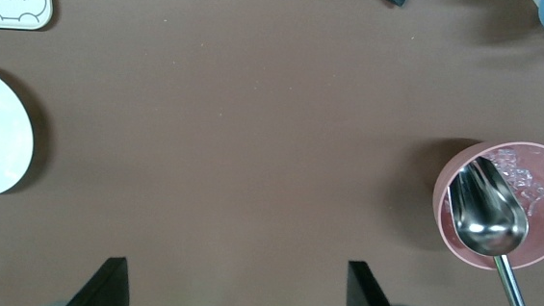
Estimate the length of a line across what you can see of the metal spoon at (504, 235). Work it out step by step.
Real size ~ 8.3 cm
Edges: (478, 253), (526, 221)
Apparent size = sqrt((526 - 478)**2 + (253 - 221)**2) = 58 px
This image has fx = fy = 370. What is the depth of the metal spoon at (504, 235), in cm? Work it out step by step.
Depth = focal length * real size / apparent size = 370 * 8.3 / 58 = 52.9 cm
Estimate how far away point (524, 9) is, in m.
0.542
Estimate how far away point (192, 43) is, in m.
0.571
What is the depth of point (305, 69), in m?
0.576
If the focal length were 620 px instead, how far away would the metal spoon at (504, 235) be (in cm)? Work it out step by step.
Depth = focal length * real size / apparent size = 620 * 8.3 / 58 = 88.7 cm
